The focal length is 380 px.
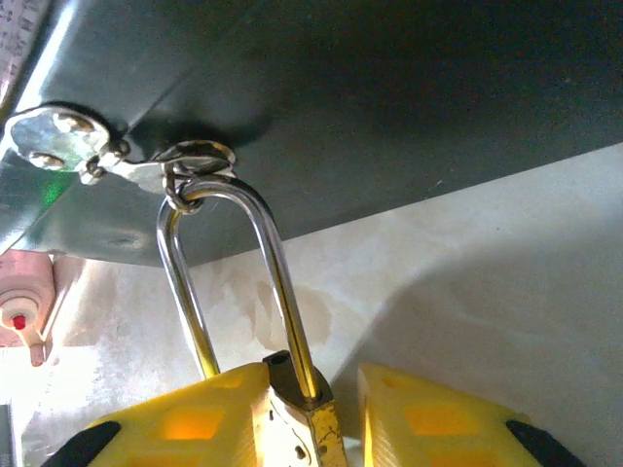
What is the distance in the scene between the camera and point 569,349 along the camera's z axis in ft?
0.240

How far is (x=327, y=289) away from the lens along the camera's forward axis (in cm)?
12.0

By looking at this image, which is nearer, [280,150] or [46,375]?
[280,150]

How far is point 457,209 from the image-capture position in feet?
0.310

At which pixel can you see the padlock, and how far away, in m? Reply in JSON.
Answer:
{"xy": [297, 428], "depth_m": 0.093}

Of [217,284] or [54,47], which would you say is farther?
[217,284]

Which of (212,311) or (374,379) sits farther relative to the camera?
(212,311)

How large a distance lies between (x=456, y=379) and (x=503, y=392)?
10mm

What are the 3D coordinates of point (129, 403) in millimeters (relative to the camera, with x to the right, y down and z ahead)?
(-99, 90, 206)

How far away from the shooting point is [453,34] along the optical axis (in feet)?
0.168

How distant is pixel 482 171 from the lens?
0.282ft

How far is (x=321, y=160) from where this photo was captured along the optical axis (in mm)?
82

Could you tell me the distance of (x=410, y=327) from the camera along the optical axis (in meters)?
0.098

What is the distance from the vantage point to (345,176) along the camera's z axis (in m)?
0.089

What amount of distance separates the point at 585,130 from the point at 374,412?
0.066 m

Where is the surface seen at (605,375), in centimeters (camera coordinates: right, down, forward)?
(5.4, 2.5, 6.9)

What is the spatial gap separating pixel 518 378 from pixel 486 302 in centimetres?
1.7

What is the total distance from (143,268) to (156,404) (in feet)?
0.556
